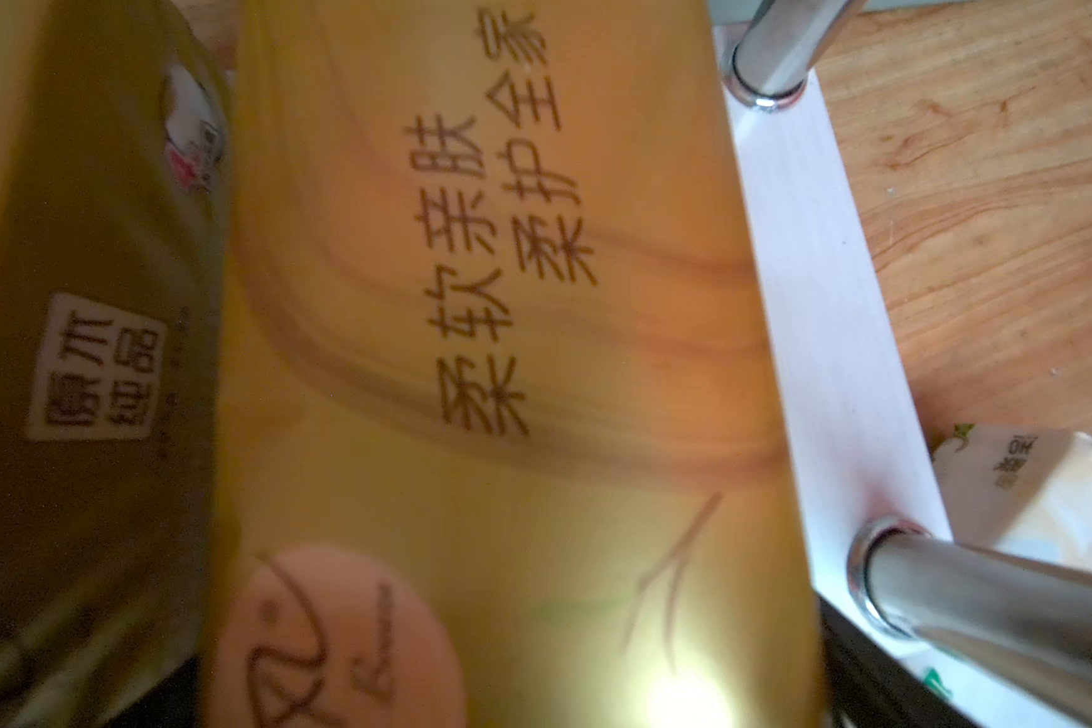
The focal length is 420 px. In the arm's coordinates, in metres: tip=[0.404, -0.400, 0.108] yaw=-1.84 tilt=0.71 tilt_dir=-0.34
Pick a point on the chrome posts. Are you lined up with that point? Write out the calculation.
Chrome posts: at (972, 613)
Going straight down, the gripper lands at: (524, 518)
Error right in the image ≈ 0.100 m
Error up in the image ≈ -0.008 m
Image right, in the arm's axes = (cos(yaw), sin(yaw)) = (cos(-1.84), sin(-1.84)) = (-0.266, -0.964)
Image up, in the arm's axes = (-sin(yaw), cos(yaw)) = (0.964, -0.266)
Move = error right × image right + error up × image up = 0.100 × (-0.266, -0.964) + (-0.008) × (0.964, -0.266) = (-0.034, -0.094) m
New position = tip + move = (0.404, -0.400) + (-0.034, -0.094) = (0.370, -0.494) m
Length of the move = √((-0.034)² + (-0.094)²) = 0.100 m
Lined up (within 0.02 m)? 0.100 ≥ 0.02, so no
